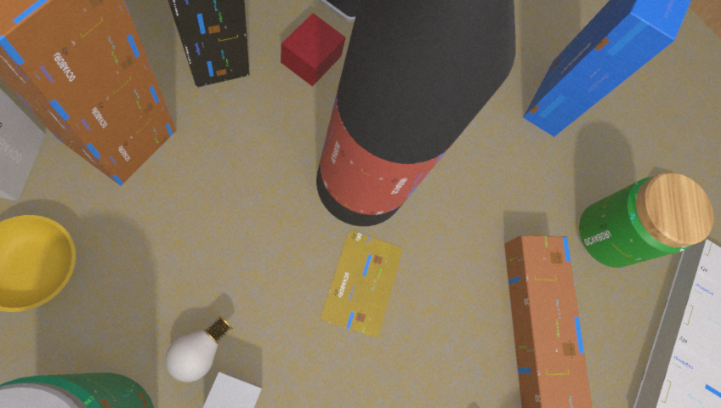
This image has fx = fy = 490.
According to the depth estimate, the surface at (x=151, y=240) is 16.8 inches from the camera.
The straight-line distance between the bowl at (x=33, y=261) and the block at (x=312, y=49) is 12.0 inches.
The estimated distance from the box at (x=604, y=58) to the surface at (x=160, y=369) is 17.7 inches.
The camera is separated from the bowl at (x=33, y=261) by 15.9 inches.
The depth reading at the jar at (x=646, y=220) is 16.3 inches.
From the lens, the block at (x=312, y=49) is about 18.8 inches away.
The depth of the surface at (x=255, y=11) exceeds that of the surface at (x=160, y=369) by 4.7 inches.
